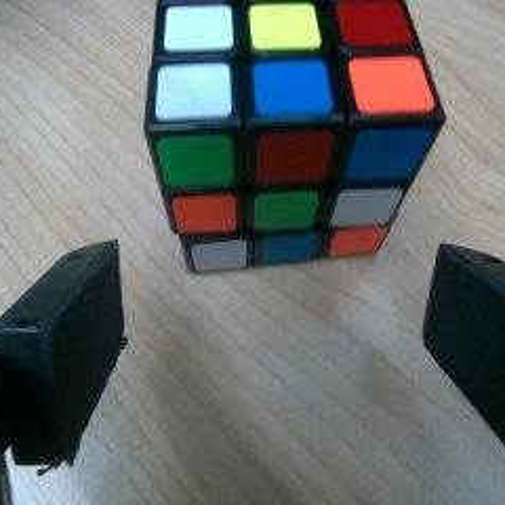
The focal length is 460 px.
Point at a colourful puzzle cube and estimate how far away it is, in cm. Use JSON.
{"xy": [295, 110], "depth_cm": 8.5}
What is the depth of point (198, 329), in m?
0.124
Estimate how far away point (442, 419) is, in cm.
11.2
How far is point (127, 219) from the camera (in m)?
0.141
